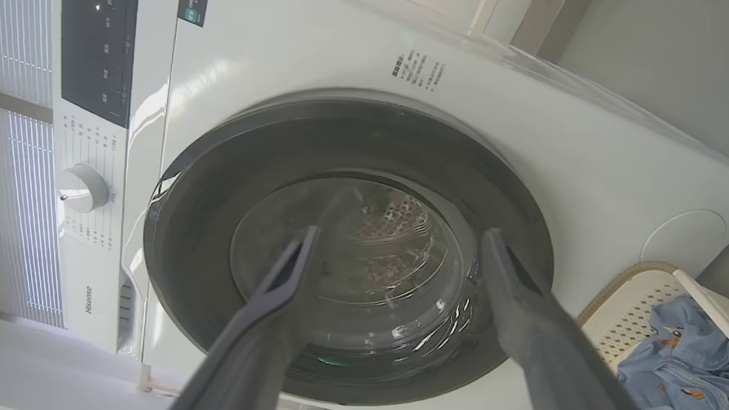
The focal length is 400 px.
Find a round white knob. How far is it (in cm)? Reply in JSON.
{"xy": [81, 189], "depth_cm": 45.3}
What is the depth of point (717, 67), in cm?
63.1
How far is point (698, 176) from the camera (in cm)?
45.4
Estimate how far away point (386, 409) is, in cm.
66.2
